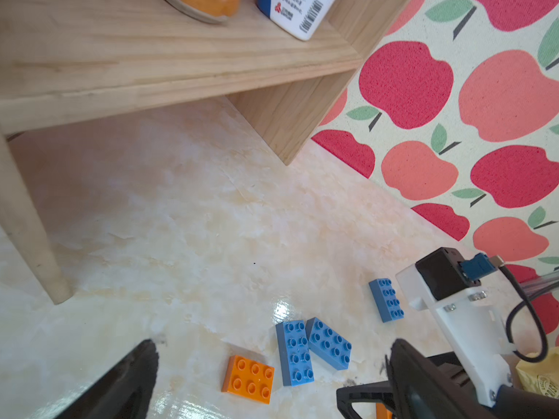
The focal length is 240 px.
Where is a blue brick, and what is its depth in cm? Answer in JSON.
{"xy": [295, 361], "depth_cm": 28.6}
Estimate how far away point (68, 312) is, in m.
0.229
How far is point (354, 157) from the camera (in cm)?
63.6
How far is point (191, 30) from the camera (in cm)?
16.5
